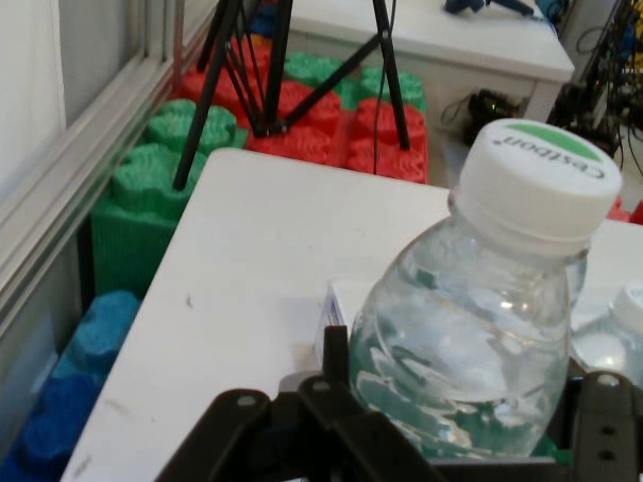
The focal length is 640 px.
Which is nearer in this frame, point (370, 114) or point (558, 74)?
point (370, 114)

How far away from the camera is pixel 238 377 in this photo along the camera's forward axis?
1.750 ft

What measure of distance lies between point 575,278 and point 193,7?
1.067 meters

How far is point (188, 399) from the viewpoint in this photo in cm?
50.7

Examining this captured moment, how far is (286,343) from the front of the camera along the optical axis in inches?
22.55

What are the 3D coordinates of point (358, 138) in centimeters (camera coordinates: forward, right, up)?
(107.8, 6.2, 17.2)

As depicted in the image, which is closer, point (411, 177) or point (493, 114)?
point (411, 177)

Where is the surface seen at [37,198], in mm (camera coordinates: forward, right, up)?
(719, -316, 48)

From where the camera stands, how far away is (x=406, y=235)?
0.740 metres

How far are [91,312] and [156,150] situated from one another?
23.9 centimetres

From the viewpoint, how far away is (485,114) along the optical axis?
81.84 inches

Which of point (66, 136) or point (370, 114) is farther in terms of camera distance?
point (370, 114)

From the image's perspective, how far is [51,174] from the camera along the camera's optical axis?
0.761 m

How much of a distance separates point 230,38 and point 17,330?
0.485 meters

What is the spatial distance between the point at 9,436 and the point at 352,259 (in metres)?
0.578

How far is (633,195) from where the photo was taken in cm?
210.3

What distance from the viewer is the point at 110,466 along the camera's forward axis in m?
0.451

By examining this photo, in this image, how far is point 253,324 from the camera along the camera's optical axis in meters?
0.585

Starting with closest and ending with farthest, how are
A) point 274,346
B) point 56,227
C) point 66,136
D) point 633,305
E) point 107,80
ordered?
point 633,305 < point 274,346 < point 56,227 < point 66,136 < point 107,80

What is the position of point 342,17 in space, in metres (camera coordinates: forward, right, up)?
(1.305, 0.043, 0.451)

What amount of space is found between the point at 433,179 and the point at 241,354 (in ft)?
4.963

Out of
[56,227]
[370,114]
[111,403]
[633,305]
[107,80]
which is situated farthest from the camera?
[370,114]

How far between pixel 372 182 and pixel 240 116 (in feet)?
1.162
